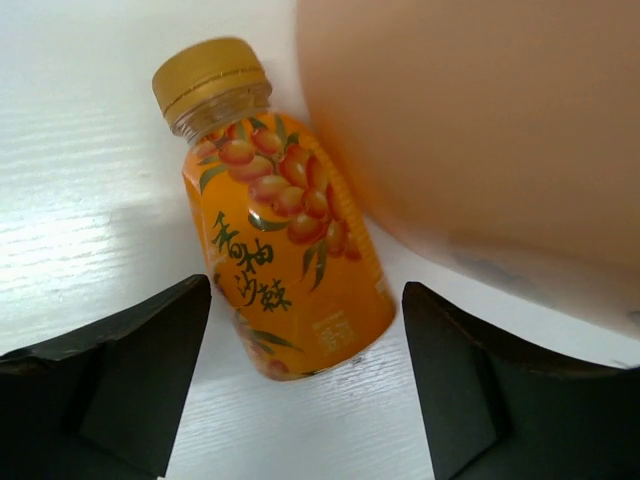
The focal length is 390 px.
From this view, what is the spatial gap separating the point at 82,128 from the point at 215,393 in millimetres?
126

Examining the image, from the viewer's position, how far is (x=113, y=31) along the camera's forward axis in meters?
0.15

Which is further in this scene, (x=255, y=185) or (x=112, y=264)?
(x=112, y=264)

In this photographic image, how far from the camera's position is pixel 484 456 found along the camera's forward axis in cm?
7.6

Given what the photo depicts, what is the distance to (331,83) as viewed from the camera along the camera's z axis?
0.14 m

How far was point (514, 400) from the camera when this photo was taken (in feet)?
0.21

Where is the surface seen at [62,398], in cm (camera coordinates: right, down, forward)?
(-4.4, 2.6, 6.6)

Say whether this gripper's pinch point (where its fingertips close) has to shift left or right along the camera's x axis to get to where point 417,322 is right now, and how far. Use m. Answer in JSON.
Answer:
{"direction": "right", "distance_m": 0.038}

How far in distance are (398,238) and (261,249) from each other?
0.09 m

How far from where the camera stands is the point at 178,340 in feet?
0.39

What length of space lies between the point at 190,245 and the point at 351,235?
0.252 ft

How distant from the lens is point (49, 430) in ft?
0.21

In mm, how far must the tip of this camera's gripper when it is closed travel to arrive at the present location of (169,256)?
62

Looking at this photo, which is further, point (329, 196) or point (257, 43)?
point (257, 43)

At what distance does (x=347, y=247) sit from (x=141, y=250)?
0.09 meters

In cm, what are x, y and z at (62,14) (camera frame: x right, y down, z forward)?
(-9.8, -8.7, 14.8)

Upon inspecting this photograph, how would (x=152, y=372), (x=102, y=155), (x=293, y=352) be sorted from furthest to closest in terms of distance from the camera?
(x=102, y=155), (x=293, y=352), (x=152, y=372)

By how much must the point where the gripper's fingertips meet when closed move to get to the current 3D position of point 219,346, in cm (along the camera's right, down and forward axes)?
(-4.0, 3.0, 2.9)

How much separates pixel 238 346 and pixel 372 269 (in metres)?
0.08

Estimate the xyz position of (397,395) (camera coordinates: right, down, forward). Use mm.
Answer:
(41, 81, 209)

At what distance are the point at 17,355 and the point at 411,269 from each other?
0.17 metres

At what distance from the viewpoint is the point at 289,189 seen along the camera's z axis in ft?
0.40

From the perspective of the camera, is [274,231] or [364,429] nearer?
[274,231]

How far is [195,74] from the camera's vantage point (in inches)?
4.83

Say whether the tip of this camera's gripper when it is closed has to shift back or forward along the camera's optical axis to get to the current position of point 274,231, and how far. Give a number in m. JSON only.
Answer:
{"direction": "back", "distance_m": 0.032}

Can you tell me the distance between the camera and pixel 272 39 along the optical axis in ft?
0.56

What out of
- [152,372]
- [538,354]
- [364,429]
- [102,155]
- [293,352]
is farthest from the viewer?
[364,429]
